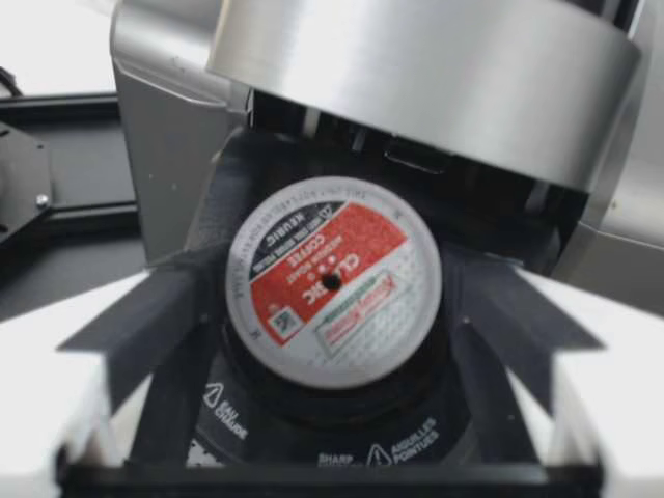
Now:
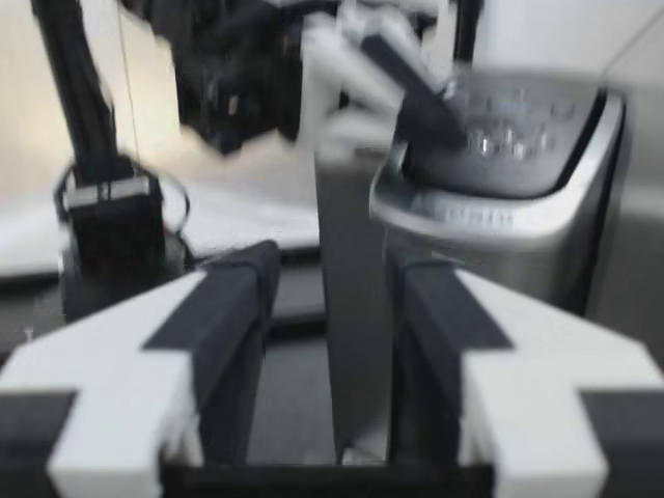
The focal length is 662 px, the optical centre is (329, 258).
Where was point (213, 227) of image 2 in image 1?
[52, 52]
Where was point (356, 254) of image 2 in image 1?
[184, 215]
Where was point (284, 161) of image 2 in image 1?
out of view
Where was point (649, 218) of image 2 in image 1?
[646, 239]
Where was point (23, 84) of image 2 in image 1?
out of view
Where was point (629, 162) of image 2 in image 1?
[631, 134]
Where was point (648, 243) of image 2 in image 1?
[633, 270]
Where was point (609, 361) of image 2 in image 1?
on the gripper
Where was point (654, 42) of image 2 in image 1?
out of view
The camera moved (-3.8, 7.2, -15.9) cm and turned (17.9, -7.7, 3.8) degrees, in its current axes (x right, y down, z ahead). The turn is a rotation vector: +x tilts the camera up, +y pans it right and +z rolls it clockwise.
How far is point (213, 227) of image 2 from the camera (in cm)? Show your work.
In image 1: (52, 52)
Lens distortion: small
With the camera's turn undone = (52, 52) rotated by (-17.9, 7.7, -3.8) degrees = (156, 284)
Disparity in x = 156 − 213 = -57 px
Pixels from centre = 156 − 329 = -173 px
Depth = (focal length × move right − pixels from centre × move ahead) / disparity = (662 × (-3.8) − (-173) × (-15.9)) / (-57) = (-2515.6 − 2750.7) / (-57) = -5266.3 / (-57) = 92.4 cm
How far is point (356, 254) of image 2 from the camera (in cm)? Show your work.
In image 1: (184, 215)
Lens distortion: small
With the camera's turn undone = (184, 215) rotated by (-17.9, 7.7, -3.8) degrees = (277, 431)
Disparity in y = 431 − 254 = 177 px
Pixels from centre = 431 − 258 = 173 px
Depth = (focal length × move down − pixels from centre × move ahead) / disparity = (662 × 7.2 − 173 × (-15.9)) / 177 = (4766.4 − (-2750.7)) / 177 = 7517.1 / 177 = 42.5 cm
